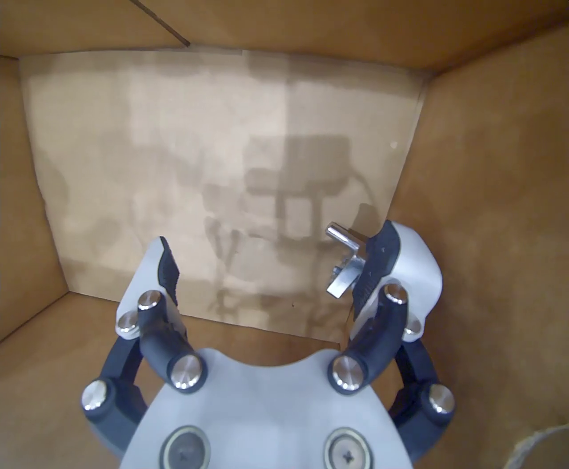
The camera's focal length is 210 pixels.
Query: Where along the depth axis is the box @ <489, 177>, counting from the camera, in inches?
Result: 2.7 inches
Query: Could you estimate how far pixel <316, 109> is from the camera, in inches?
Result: 5.1 inches
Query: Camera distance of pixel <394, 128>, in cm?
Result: 13.0 centimetres
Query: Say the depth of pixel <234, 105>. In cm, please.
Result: 13.4 centimetres
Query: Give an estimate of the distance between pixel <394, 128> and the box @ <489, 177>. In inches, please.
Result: 3.0 inches
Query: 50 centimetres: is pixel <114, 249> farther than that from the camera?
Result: no
